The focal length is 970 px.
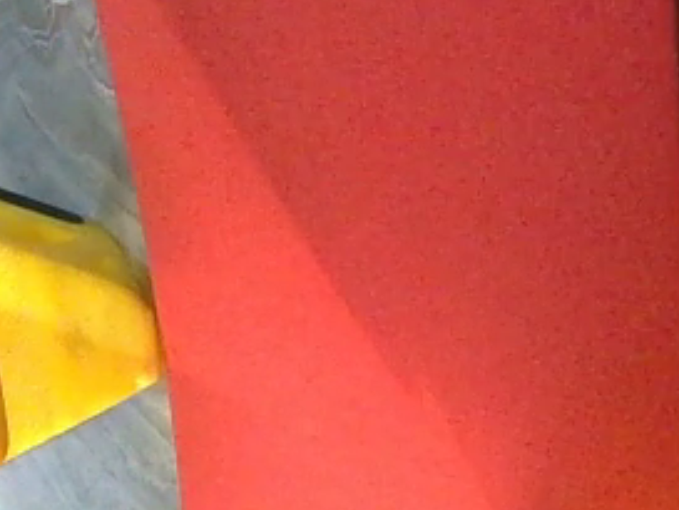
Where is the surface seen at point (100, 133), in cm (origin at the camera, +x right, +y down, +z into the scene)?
(-4.0, -2.1, 17.2)

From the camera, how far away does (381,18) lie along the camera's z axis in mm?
94

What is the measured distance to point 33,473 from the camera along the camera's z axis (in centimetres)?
27.6

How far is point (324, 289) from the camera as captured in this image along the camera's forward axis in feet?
0.380

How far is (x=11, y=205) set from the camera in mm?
183

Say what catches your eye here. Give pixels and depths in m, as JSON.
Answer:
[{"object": "red paper", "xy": [396, 58], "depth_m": 0.093}]

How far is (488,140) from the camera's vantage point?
85 millimetres

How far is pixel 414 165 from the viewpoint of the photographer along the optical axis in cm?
9.5

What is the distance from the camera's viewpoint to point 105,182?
0.176m

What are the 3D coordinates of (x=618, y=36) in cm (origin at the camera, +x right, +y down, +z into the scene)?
(2.1, -1.6, 7.0)

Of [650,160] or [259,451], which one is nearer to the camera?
[650,160]

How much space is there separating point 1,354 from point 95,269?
0.066 feet

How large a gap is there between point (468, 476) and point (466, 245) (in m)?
0.026

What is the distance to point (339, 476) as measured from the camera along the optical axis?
0.408 ft

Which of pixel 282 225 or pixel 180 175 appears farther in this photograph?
pixel 180 175

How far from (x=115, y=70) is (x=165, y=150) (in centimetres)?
1.6

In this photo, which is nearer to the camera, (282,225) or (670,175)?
(670,175)

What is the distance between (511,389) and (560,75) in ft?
0.102
